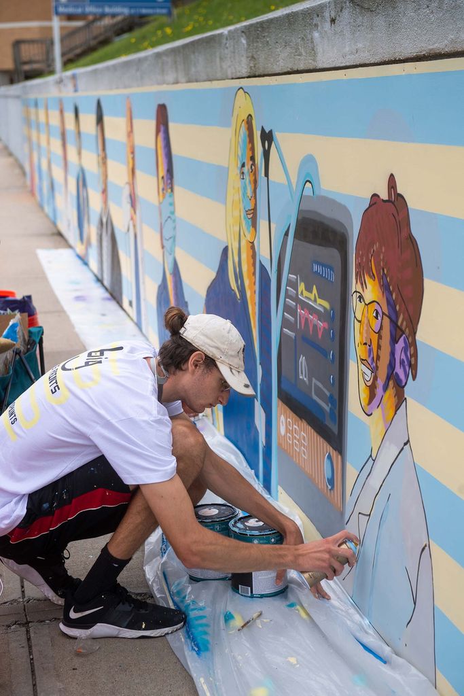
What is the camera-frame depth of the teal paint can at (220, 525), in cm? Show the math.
Edges: (217, 503), (209, 580)
True size across the line of sight ~ 31.1 cm
Apparent size = sqrt((217 - 209)**2 + (580 - 503)**2) = 77 px
Focal length ~ 860 px
Depth = focal length * true size / apparent size = 860 * 31.1 / 77 = 347.4 cm
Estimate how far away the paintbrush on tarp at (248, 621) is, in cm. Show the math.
Edges: (238, 631), (262, 611)
True size across the line of sight ~ 11.0 cm
Apparent size = sqrt((262 - 238)**2 + (631 - 611)**2) = 31 px
Depth = focal length * true size / apparent size = 860 * 11.0 / 31 = 305.2 cm
